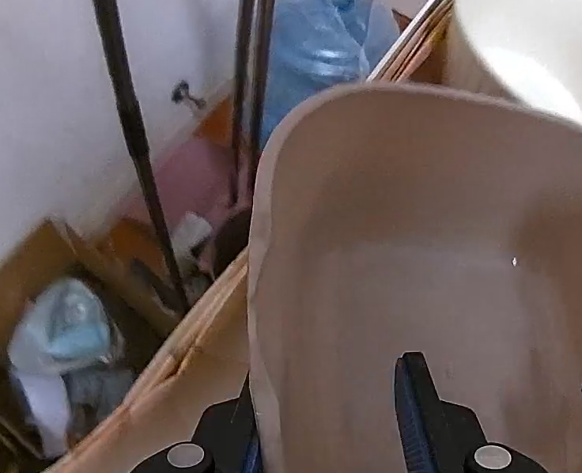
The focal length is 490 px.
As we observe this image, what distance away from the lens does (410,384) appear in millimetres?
102

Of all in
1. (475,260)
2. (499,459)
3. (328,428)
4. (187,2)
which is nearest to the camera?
(499,459)

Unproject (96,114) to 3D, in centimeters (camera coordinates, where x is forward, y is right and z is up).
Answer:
(71.7, -31.5, 19.7)

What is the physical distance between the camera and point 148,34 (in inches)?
27.62

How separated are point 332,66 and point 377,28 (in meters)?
0.147

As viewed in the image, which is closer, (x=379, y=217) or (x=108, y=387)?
(x=379, y=217)

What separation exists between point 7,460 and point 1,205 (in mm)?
425

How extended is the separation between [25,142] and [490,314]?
650 millimetres

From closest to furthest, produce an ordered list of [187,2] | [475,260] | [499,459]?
[499,459] → [475,260] → [187,2]

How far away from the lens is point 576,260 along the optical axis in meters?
0.157

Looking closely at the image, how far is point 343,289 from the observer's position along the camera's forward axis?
6.57 inches

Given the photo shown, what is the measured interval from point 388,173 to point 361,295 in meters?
0.043

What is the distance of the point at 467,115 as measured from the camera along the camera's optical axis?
14.6 cm

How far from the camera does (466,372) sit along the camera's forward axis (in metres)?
0.156

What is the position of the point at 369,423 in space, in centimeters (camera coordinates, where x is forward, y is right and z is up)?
(14.5, 2.4, -6.0)

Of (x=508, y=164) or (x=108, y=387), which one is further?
(x=108, y=387)

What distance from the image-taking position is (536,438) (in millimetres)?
136

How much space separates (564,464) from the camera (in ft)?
0.420

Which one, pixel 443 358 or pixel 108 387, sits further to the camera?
pixel 108 387

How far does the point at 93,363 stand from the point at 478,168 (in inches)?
31.47

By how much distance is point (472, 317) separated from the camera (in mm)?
167

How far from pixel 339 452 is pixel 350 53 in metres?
0.693

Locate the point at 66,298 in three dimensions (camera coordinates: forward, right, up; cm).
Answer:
(79.3, -40.3, -10.5)
